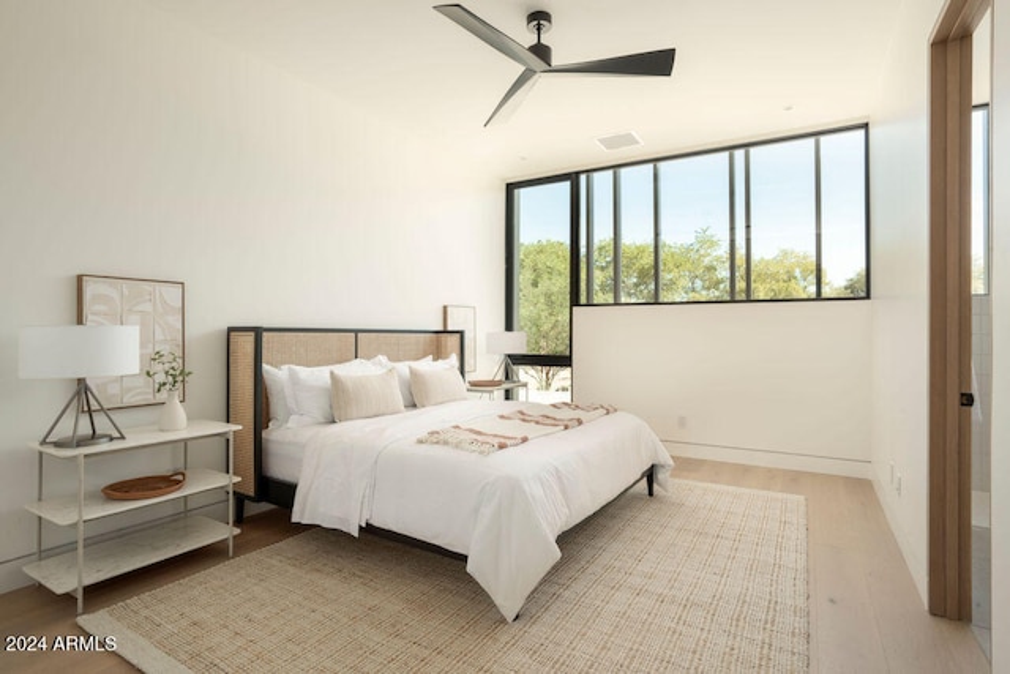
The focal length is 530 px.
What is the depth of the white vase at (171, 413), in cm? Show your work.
Opposite edges: (172, 390), (172, 431)
True span: about 21.6 cm
Span in the image = 431 - 390 = 41 px
Distance = focal length * true span / span in the image = 530 * 21.6 / 41 = 279.2 cm
